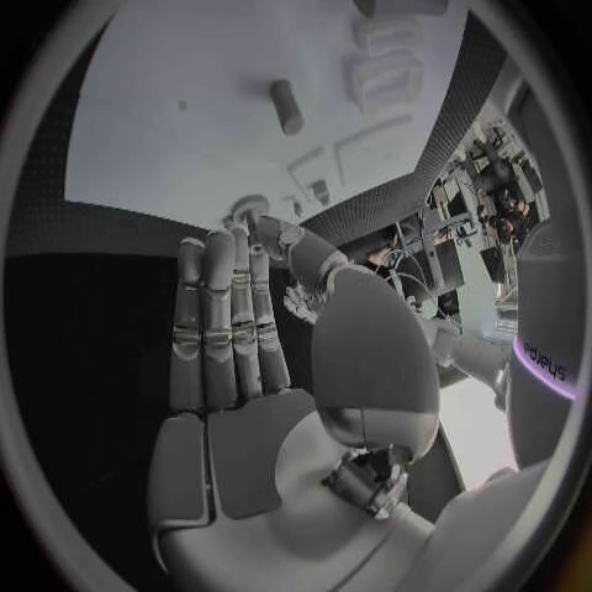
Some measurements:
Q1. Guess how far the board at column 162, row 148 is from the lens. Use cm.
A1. 10 centimetres from the camera.

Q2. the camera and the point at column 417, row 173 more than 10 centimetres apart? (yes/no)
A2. Yes

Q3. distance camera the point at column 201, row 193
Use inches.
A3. 7 inches or so.

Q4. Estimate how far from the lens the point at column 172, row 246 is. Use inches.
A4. About 10 inches from the camera.

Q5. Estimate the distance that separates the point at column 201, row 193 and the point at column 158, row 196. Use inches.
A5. About 2 inches apart.

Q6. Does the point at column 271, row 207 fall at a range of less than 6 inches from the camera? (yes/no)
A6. No

